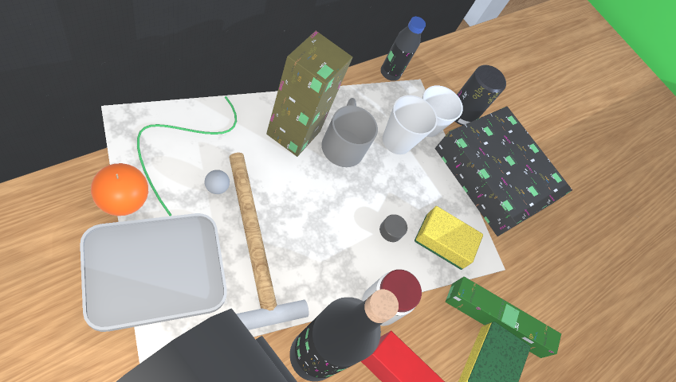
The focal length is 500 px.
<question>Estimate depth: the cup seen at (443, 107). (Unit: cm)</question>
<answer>100.0 cm</answer>
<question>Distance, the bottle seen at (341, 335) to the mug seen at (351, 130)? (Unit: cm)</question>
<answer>47.7 cm</answer>
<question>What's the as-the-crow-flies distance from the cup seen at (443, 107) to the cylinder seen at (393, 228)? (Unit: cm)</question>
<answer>29.5 cm</answer>
